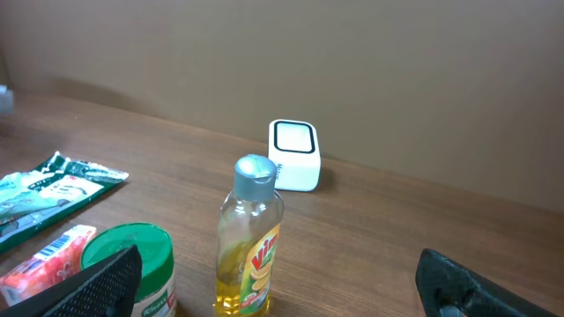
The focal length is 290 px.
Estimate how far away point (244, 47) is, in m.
0.592
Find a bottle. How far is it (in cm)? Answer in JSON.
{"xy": [251, 211], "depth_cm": 21.0}
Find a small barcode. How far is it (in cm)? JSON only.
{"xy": [49, 250], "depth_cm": 24.8}
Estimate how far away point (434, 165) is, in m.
0.574
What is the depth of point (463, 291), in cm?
7.2
